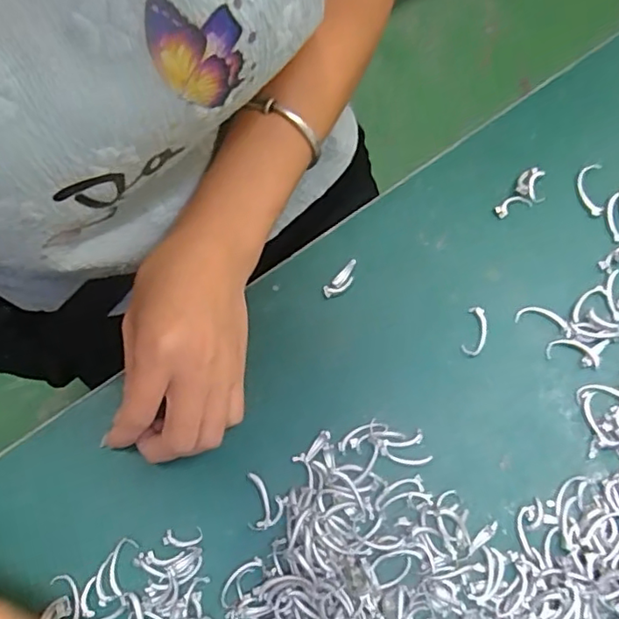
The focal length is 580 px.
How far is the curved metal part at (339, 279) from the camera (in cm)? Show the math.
Endpoints: (323, 296), (356, 263)
Real size ≈ 2.8 cm
Size in the image = sqrt((356 - 323)^2 + (296 - 263)^2) = 47 px
Distance from the camera = focal length * real size / size in the image = 580 * 2.8 / 47 = 34.6 cm
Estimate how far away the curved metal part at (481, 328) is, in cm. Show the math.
Endpoints: (481, 307), (471, 357)
Real size ≈ 3.1 cm
Size in the image = sqrt((481 - 471)^2 + (357 - 307)^2) = 51 px
Distance from the camera = focal length * real size / size in the image = 580 * 3.1 / 51 = 35.3 cm
